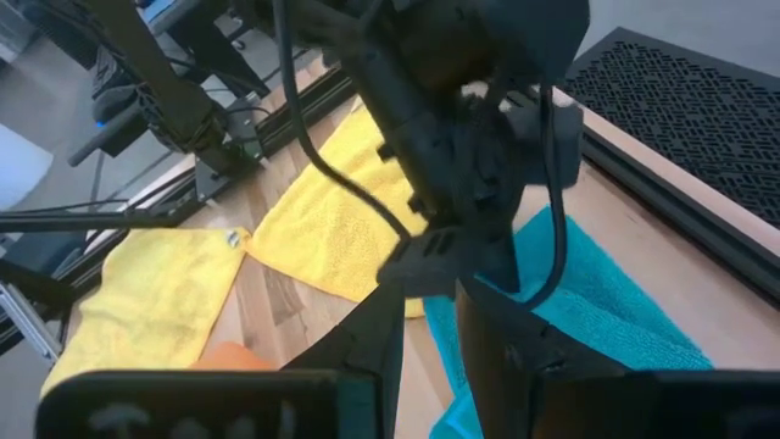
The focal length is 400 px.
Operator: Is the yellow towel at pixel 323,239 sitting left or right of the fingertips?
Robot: left
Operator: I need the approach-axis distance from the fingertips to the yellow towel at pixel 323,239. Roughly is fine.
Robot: 33 centimeters
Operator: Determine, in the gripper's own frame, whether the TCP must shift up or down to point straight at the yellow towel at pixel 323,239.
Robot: down
